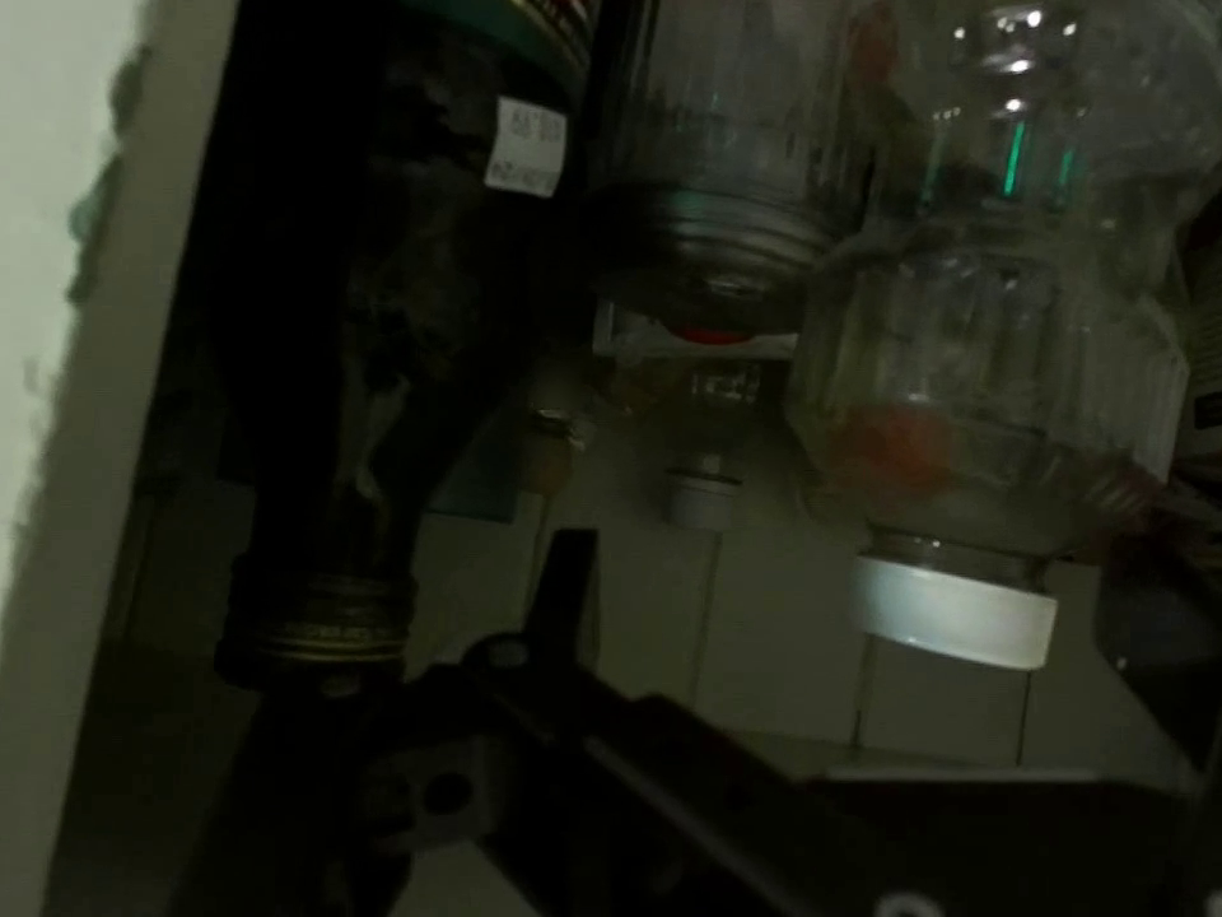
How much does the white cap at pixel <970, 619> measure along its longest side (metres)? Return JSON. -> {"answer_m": 0.036}
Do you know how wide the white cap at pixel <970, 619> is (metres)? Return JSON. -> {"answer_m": 0.014}
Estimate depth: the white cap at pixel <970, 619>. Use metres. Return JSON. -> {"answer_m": 0.168}
